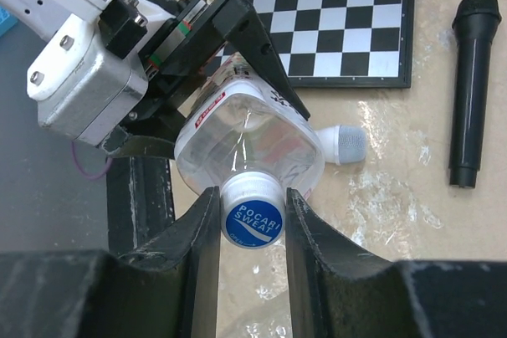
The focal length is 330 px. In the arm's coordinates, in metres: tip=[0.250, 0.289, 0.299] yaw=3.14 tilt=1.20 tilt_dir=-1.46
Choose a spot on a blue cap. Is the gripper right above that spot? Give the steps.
Blue cap: at (252, 220)
Going straight down, the gripper lands at: (323, 236)
Offset right in the image ≈ 0.003 m
Offset up in the image ≈ -0.012 m (measured in the arm's xy plane; from this camera angle, the point appears above the landing spot)
Image right, in the arm's axes = (cos(yaw), sin(yaw)) = (cos(3.14), sin(3.14)) = (-1.000, 0.002)
Image up, in the arm's axes = (-sin(yaw), cos(yaw)) = (-0.002, -1.000)
Move = offset right · image right + offset up · image up = 0.003 · (-1.000, 0.002) + (-0.012) · (-0.002, -1.000) = (-0.003, 0.012) m
New position = tip + move = (0.250, 0.289) + (-0.003, 0.012) = (0.247, 0.301) m
Length of the move = √((-0.003)² + 0.012²) = 0.012 m
Lined up (within 0.02 m)? 0.012 < 0.02, so yes
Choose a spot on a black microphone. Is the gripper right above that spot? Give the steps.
Black microphone: at (471, 89)
Going straight down, the gripper lands at: (323, 236)
Offset right in the image ≈ 0.180 m
Offset up in the image ≈ 0.154 m
Image right, in the arm's axes = (cos(yaw), sin(yaw)) = (cos(3.14), sin(3.14)) = (-1.000, 0.002)
Image up, in the arm's axes = (-sin(yaw), cos(yaw)) = (-0.002, -1.000)
Move = offset right · image right + offset up · image up = 0.180 · (-1.000, 0.002) + 0.154 · (-0.002, -1.000) = (-0.180, -0.154) m
New position = tip + move = (0.250, 0.289) + (-0.180, -0.154) = (0.070, 0.135) m
Length of the move = √((-0.180)² + (-0.154)²) = 0.237 m
Lined up (within 0.02 m)? 0.237 ≥ 0.02, so no
